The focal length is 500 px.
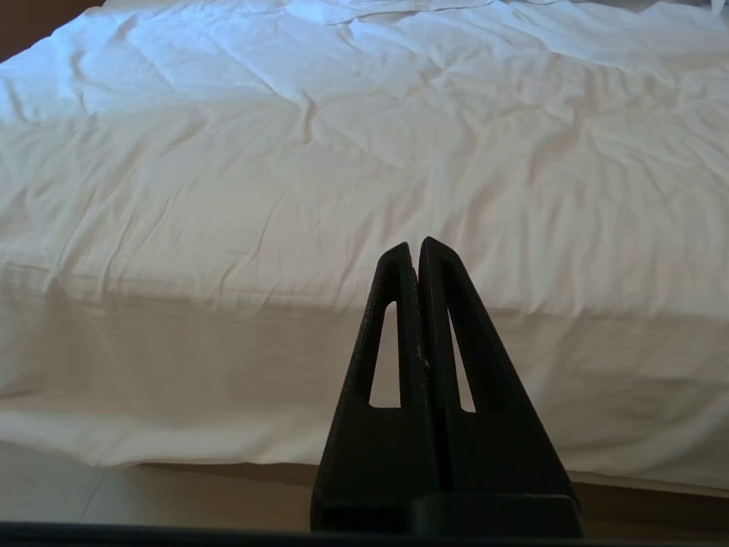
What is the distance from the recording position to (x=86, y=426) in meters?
0.567

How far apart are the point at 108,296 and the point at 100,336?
0.060 metres

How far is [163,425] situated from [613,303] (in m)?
0.479

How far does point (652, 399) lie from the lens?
1.375ft

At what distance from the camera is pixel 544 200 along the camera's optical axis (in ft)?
1.411

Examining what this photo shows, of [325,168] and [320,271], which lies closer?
[320,271]

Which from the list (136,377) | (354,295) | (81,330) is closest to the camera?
(354,295)

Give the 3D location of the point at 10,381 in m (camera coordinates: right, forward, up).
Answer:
(-0.398, 0.550, -0.122)

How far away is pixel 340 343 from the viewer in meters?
0.431

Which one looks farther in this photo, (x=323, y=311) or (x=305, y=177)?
(x=305, y=177)

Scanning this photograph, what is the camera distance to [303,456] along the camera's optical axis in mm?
526

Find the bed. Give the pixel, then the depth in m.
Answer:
[341, 191], 0.463 m

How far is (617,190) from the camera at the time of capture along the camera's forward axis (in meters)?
0.438

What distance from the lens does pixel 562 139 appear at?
1.668 ft

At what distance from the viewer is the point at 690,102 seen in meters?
0.561

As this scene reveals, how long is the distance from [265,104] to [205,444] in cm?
40.2

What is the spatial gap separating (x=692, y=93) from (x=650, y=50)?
140mm

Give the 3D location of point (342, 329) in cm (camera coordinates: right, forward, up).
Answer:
(-1.9, 41.8, -4.8)
